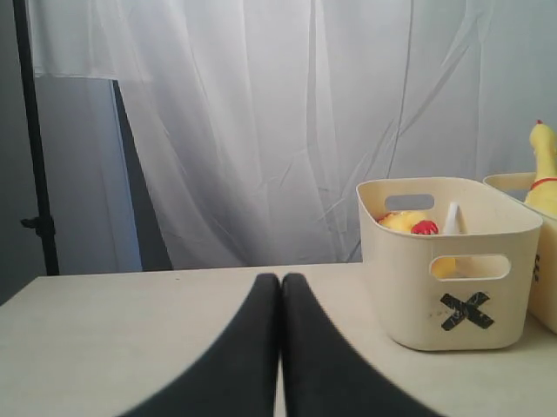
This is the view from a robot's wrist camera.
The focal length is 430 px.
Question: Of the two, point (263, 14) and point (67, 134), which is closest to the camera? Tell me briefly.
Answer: Looks like point (263, 14).

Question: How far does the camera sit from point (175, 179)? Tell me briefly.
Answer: It's about 94.1 cm away.

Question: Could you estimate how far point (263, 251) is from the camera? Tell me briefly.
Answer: About 93.2 cm.

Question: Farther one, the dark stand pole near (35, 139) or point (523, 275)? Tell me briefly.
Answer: The dark stand pole near (35, 139) is further away.

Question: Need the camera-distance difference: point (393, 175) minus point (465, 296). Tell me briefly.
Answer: 37.8 cm more distance.

